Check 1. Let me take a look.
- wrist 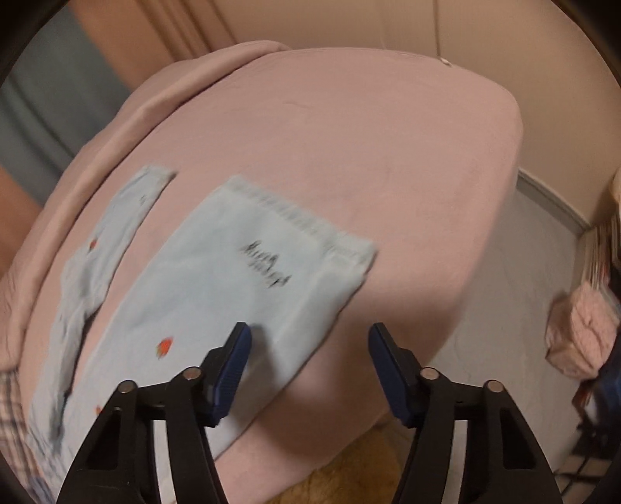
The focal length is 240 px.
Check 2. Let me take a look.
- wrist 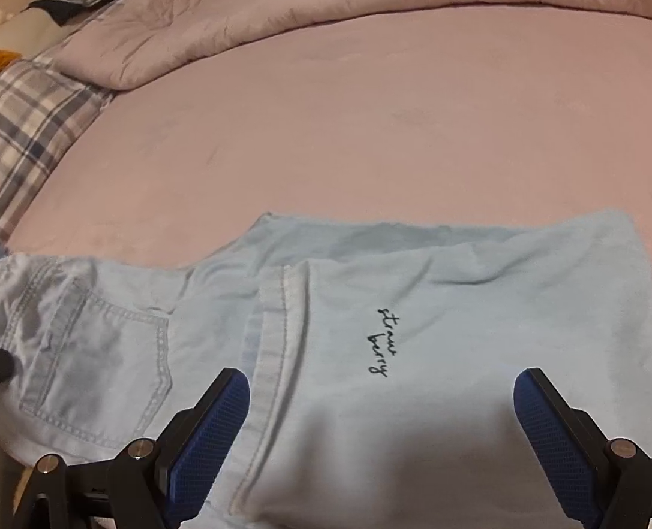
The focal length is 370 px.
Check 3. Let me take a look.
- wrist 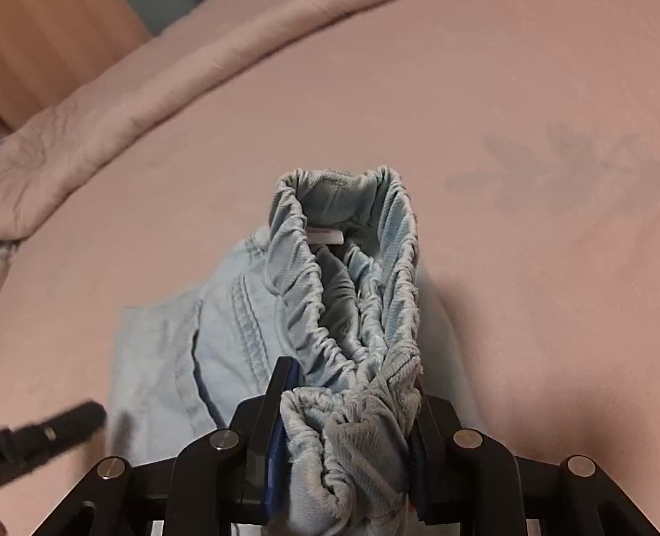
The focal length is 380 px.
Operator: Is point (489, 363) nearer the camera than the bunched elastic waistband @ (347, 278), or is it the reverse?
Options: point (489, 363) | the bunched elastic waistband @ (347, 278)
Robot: the bunched elastic waistband @ (347, 278)
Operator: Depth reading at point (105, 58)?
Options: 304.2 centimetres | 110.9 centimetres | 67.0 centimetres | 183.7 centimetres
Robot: 110.9 centimetres
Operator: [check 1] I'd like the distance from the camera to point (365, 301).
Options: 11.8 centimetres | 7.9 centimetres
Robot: 11.8 centimetres
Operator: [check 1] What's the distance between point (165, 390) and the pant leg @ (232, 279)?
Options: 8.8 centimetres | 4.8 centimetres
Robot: 8.8 centimetres
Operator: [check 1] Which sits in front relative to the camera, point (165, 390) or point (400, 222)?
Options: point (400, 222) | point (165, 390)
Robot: point (165, 390)
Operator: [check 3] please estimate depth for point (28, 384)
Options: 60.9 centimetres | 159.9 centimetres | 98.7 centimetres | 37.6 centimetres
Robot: 37.6 centimetres
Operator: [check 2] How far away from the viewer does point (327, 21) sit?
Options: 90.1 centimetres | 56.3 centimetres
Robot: 56.3 centimetres
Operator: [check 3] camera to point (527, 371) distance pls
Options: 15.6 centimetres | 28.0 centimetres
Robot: 15.6 centimetres
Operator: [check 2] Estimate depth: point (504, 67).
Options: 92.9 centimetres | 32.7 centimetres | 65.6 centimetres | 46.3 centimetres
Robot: 32.7 centimetres
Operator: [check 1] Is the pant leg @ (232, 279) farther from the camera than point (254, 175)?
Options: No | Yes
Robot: No
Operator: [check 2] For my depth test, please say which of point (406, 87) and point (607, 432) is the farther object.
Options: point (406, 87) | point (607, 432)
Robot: point (406, 87)
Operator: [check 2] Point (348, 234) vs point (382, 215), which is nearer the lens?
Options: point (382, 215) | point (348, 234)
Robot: point (348, 234)
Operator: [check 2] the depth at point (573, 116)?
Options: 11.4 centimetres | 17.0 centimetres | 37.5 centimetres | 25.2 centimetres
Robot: 25.2 centimetres
